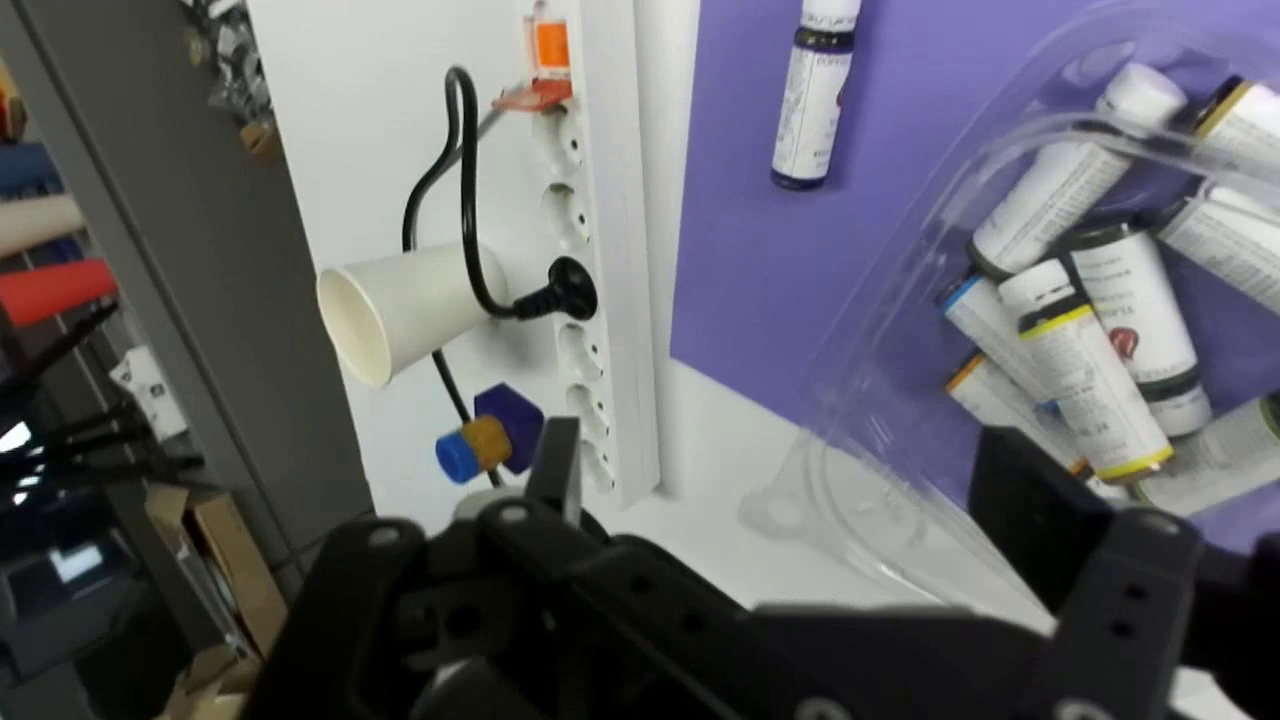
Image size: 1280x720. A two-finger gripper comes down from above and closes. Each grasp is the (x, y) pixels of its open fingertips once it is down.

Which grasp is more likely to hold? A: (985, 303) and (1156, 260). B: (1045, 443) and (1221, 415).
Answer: B

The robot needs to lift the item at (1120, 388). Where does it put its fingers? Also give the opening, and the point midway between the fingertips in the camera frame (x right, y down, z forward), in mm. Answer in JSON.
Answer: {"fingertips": [[1056, 442], [1183, 380]], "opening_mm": 47, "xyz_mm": [165, 18, 257]}

